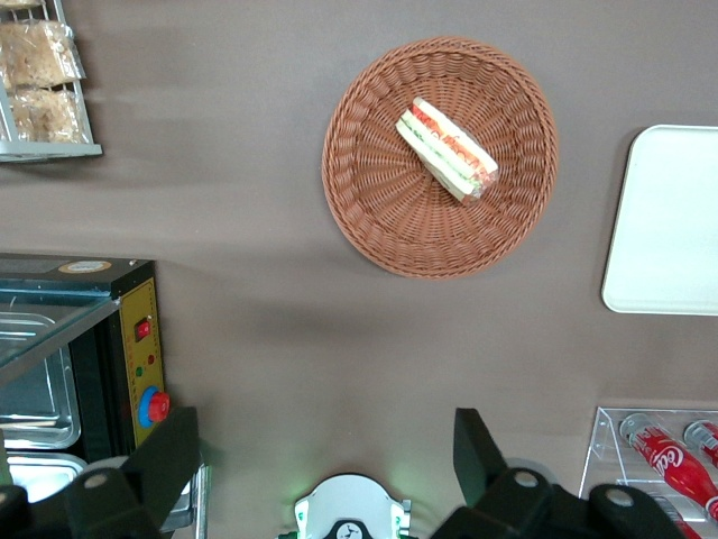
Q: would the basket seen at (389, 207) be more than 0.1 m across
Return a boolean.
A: true
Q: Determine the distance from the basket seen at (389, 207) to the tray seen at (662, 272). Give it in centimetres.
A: 41.5 cm
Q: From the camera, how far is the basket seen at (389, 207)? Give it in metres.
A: 0.600 m
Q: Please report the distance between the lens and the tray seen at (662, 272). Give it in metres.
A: 0.636 m
